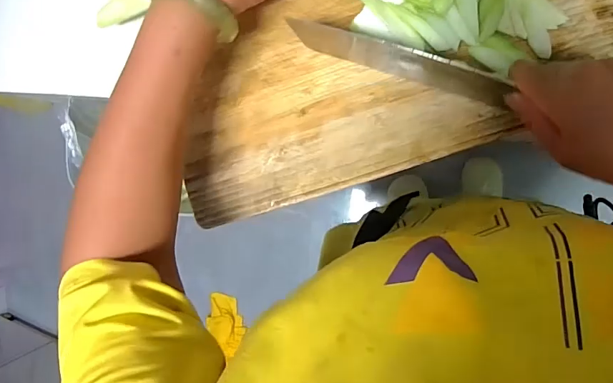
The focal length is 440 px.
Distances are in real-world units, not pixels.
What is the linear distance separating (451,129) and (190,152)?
0.225 metres

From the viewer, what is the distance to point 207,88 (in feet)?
1.231

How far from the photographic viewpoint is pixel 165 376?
0.683 ft

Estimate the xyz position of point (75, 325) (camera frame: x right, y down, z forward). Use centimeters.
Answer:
(-13.2, 7.8, 21.8)

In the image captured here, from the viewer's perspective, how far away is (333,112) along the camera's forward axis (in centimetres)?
35.8

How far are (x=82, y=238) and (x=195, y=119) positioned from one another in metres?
0.159

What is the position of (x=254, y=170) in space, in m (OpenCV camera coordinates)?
(-0.044, -0.017, 0.375)

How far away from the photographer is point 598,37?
0.990 feet

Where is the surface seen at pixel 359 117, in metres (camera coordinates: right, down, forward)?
(0.043, -0.060, 0.353)

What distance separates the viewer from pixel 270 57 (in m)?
0.363

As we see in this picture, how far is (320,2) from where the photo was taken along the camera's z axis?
352mm

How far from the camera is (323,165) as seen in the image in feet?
1.193

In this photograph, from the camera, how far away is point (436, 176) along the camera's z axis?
1338 mm

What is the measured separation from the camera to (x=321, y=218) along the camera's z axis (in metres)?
1.283
